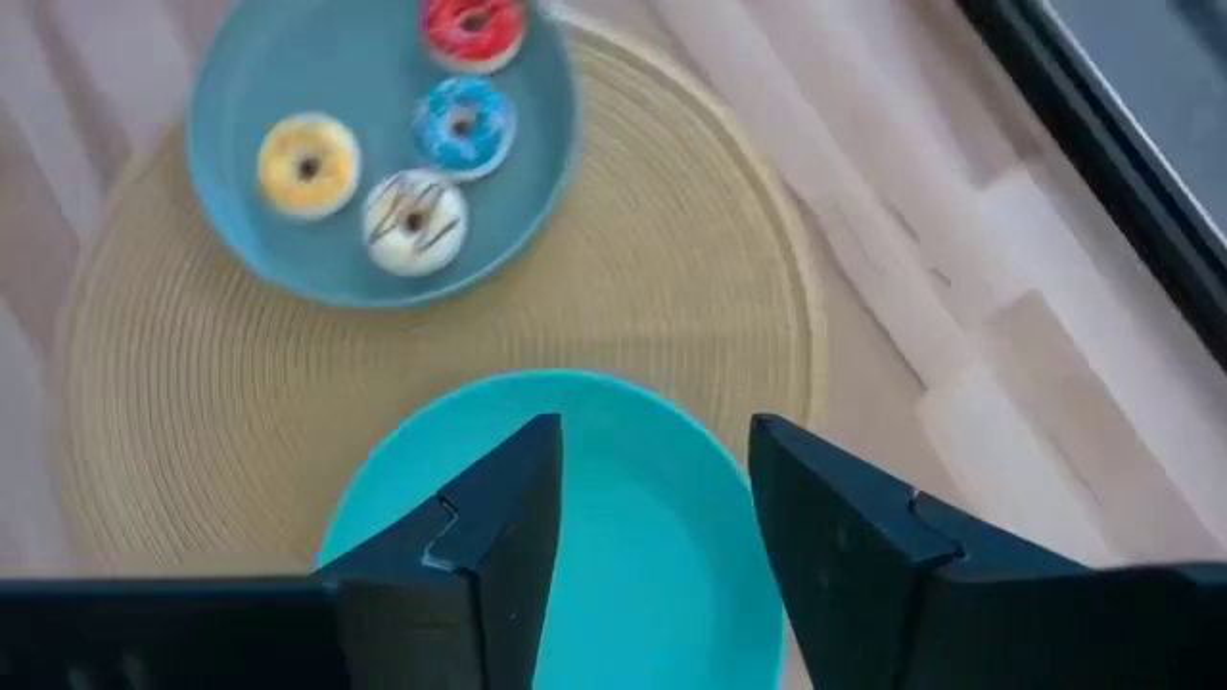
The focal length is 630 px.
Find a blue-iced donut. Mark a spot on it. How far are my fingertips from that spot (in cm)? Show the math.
Where the fingertips would meet: at (670, 449), depth ≈ 10.9 cm
Blue-iced donut: at (466, 115), depth ≈ 29.4 cm
Ahead = object depth − fingertip depth = 29.4 − 10.9 = 18.5 cm
Right of the fingertips ≈ -7.8 cm
Down from the fingertips ≈ -12.6 cm
Total distance = √(ahead² + right² + down²) = √(18.5² + (-7.8)² + (-12.6)²) = 23.7 cm
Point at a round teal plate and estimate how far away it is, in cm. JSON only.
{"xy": [666, 612], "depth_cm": 27.9}
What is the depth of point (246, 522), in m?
0.288
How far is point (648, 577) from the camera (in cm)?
28.2
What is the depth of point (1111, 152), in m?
0.302
